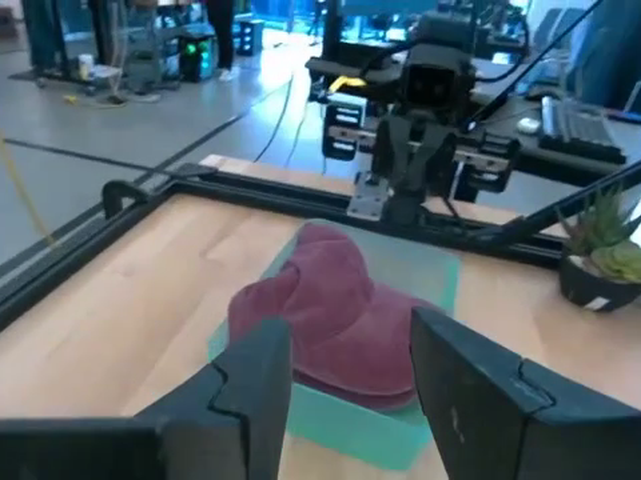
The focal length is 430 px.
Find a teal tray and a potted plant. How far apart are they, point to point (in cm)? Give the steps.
Teal tray: at (379, 438), depth ≈ 31.7 cm
Potted plant: at (612, 268), depth ≈ 51.2 cm
Difference across the image ≈ 33.1 cm
Depth difference = 51.2 − 31.7 = 19.5 cm
Total distance = √(difference across the image² + depth difference²) = √(33.1² + 19.5²) = 38.4 cm
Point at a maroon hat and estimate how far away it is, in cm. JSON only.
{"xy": [347, 314], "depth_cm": 37.9}
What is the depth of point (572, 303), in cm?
55.4
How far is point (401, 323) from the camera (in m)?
0.387
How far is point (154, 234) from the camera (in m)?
0.592
